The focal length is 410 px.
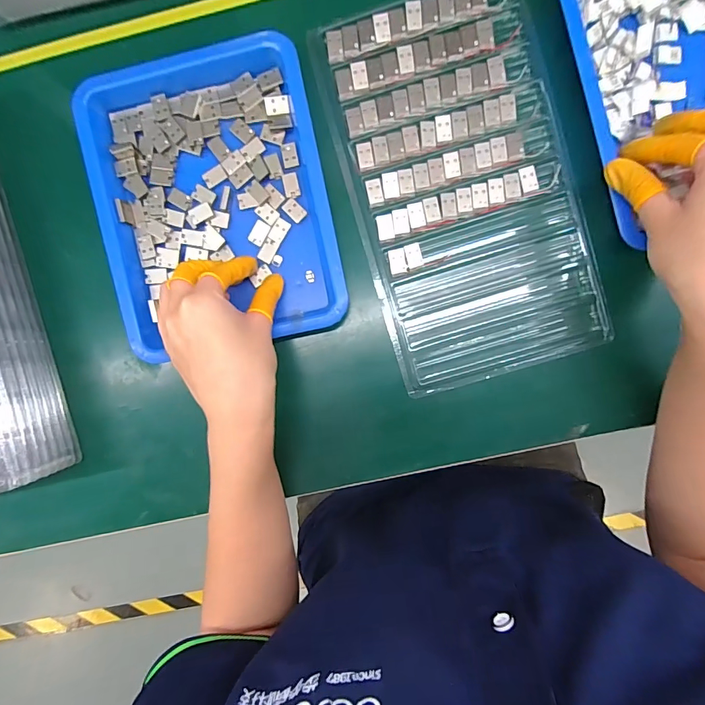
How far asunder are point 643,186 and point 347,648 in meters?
0.339

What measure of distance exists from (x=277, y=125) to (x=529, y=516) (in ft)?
1.158

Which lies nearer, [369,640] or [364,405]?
[369,640]

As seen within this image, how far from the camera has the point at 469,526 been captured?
11.33 inches

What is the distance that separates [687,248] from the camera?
0.257 m

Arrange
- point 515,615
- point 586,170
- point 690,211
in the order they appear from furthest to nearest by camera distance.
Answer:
point 586,170 > point 690,211 > point 515,615

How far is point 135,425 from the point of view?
0.346m

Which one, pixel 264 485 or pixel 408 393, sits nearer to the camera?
pixel 264 485

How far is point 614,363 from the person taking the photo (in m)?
0.352

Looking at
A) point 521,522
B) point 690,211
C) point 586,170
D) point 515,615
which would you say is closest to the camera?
point 515,615

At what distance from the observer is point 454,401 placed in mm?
337

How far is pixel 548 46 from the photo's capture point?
33.3 cm

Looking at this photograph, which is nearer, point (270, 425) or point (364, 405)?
point (270, 425)

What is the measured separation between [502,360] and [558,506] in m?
0.130

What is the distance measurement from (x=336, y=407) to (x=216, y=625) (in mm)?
193

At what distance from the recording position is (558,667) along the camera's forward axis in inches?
6.57

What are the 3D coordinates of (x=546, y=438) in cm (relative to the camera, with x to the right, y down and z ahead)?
(15.6, 7.1, 33.3)

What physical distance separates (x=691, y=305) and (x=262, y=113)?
12.76 inches

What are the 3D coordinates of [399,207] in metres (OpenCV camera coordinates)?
(0.036, -0.111, 0.331)

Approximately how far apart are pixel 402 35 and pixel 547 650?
1.324 feet

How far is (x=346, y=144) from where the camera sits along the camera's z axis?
334 mm

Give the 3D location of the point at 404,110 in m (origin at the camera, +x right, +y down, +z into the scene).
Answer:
(0.039, -0.182, 0.331)

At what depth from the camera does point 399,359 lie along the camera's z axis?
1.106 ft
